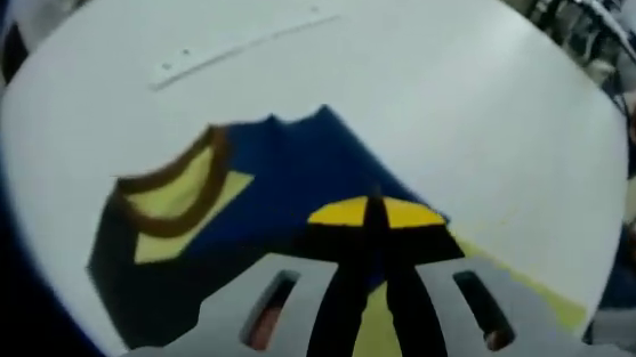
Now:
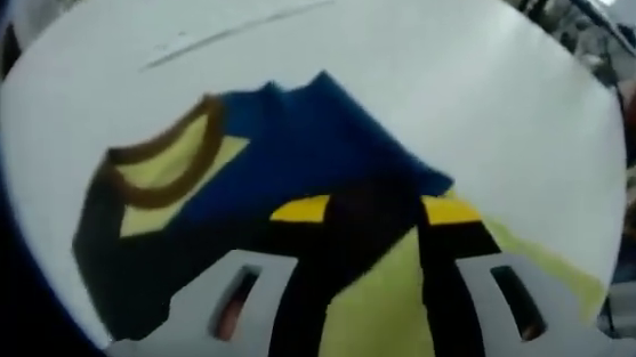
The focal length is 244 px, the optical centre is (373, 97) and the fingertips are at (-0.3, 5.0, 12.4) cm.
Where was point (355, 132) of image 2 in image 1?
[355, 169]
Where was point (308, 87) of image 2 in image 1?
[310, 120]
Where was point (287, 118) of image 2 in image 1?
[288, 150]
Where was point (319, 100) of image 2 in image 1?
[320, 133]
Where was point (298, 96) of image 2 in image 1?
[300, 128]
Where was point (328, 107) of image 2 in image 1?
[328, 141]
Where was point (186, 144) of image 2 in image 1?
[193, 176]
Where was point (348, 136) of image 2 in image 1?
[348, 173]
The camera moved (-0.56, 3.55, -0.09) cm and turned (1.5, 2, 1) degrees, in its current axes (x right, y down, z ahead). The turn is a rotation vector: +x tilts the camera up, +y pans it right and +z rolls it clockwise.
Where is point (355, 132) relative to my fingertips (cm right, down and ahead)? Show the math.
Match in image 1: (355, 169)
Lens distortion: small
Corrected for the turn = (355, 169) rotated by (-1.5, -2, -1) degrees = (348, 177)
Disparity in y = 177 - 132 = 45 px
Pixels from centre = 177 - 97 = 80 px
Depth = (focal length · move down - pixels from centre · move ahead) / disparity = (244 · 3.55 - 80 · (-0.09)) / 45 = (866.2 - (-7.2)) / 45 = 873.4 / 45 = 19.4 cm
Right of the camera = (x - centre x) · depth / focal length = (355 - 373) · 19.4 / 244 = -1.4 cm
Down from the camera = (y - centre y) · depth / focal length = (132 - 97) · 19.4 / 244 = 2.8 cm
From the fingertips = (right, down, depth) - fingertips = (-1.4, 2.8, 19.4) - (-0.3, 5.0, 12.4) = (-1.1, -2.2, 7.0) cm
Between the fingers? no
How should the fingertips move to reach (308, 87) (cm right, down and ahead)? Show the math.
Match in image 1: (310, 120)
Lens distortion: small
Corrected for the turn = (310, 120) rotated by (-1.5, -2, -1) degrees = (301, 128)
Disparity in y = 128 - 87 = 41 px
Pixels from centre = 128 - 97 = 31 px
Depth = (focal length · move down - pixels from centre · move ahead) / disparity = (244 · 3.55 - 31 · (-0.09)) / 41 = (866.2 - (-2.79)) / 41 = 868.99 / 41 = 21.2 cm
Right of the camera ≈ -5.8 cm
Down from the camera ≈ -0.9 cm
From the fingertips = (right, down, depth) - fingertips = (-5.8, -0.9, 21.2) - (-0.3, 5.0, 12.4) = (-5.5, -5.9, 8.8) cm
Between the fingers? no
